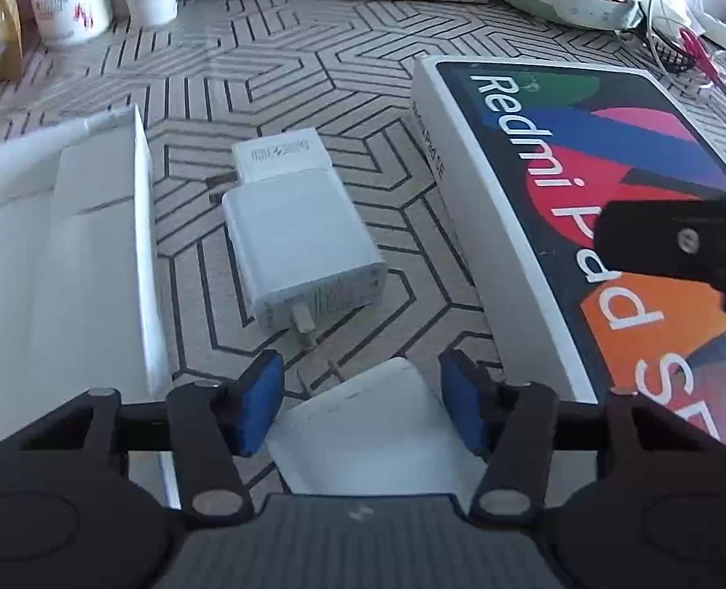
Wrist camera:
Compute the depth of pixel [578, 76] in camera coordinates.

Looking through the camera, pixel [578, 76] is about 251 mm away.

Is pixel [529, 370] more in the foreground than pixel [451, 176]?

Yes

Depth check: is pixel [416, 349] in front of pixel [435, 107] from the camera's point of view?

Yes

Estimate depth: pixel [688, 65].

Seen from the camera, pixel [688, 65] lies at a depth of 350 mm.

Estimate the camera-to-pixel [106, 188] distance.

The camera sees pixel [106, 188] at a depth of 187 mm.

